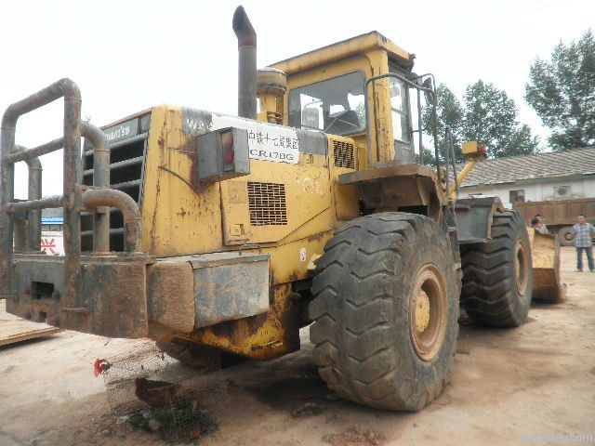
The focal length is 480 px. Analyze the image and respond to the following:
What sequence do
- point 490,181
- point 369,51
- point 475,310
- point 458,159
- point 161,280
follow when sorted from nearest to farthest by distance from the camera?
point 161,280, point 369,51, point 475,310, point 490,181, point 458,159

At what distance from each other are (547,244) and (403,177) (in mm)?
4846

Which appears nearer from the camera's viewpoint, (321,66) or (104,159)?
(104,159)

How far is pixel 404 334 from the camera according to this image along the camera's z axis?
327cm

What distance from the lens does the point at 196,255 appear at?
3016 millimetres

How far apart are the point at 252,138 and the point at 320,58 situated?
1.74 metres

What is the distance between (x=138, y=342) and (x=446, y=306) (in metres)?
3.90

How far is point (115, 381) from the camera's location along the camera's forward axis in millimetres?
4273

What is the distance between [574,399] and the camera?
3592 millimetres

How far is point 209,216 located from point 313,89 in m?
2.35

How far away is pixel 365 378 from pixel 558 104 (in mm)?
46102

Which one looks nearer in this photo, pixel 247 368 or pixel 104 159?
pixel 104 159

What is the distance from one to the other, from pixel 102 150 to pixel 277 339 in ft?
5.91

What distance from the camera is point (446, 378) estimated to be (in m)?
3.75

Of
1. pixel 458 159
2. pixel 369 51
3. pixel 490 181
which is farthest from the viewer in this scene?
pixel 458 159

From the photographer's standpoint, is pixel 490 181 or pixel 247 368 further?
pixel 490 181

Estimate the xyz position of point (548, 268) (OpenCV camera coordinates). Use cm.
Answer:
(387, 70, 736)

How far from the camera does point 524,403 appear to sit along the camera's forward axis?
3.52 m

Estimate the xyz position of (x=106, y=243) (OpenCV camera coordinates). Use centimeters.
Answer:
(-108, 12, 269)

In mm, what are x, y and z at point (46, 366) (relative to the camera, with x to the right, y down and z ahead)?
(-2790, 1593, 5289)

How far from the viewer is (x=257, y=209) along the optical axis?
3559 millimetres

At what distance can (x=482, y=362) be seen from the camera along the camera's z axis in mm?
4598

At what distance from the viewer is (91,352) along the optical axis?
5.73 metres
